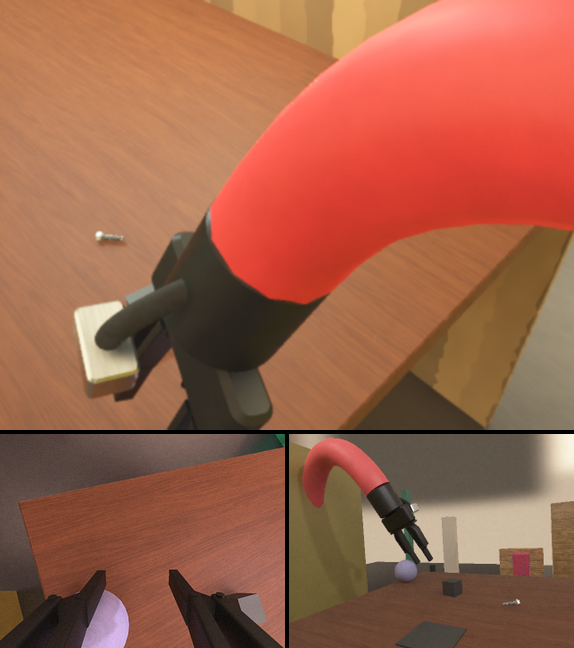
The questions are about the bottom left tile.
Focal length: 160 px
The cube at pixel [249, 606]: offset from the fingertips, in the hand frame? [cm] Positive means right and up and forward.
(+13.3, -5.3, +3.5)

